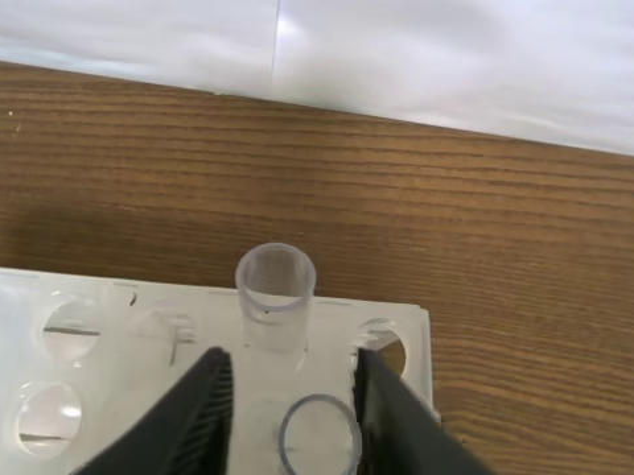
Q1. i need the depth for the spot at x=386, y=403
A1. Estimated at 0.075 meters.

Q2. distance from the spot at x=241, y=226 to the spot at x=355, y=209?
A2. Straight line: 0.066 meters.

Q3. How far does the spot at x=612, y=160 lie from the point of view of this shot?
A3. Depth: 0.294 meters.

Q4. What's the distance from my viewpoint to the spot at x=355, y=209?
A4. I'd estimate 0.251 meters.

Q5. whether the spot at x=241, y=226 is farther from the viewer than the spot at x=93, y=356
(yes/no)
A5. yes

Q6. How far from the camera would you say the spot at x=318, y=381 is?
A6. 0.120 meters or so.

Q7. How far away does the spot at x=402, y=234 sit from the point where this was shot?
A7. Maybe 0.249 meters.

